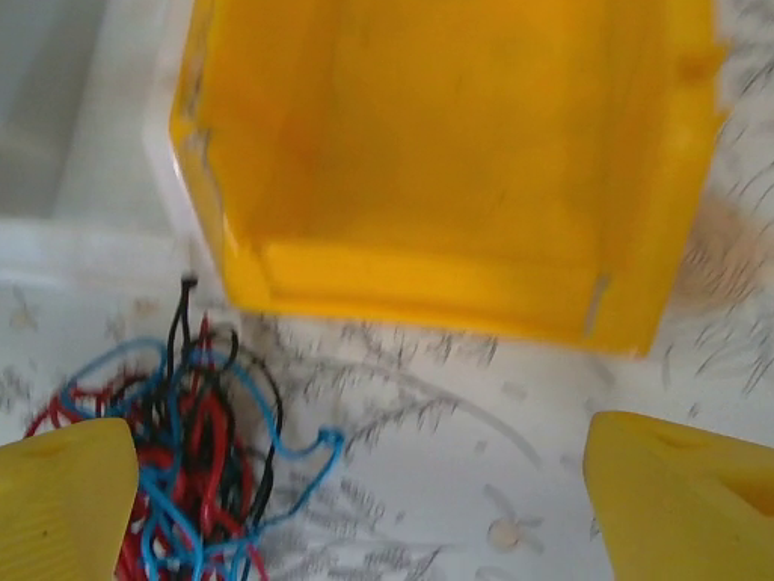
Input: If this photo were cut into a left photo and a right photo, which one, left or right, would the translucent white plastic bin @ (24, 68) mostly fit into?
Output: left
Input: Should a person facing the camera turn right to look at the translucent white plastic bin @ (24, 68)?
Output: yes
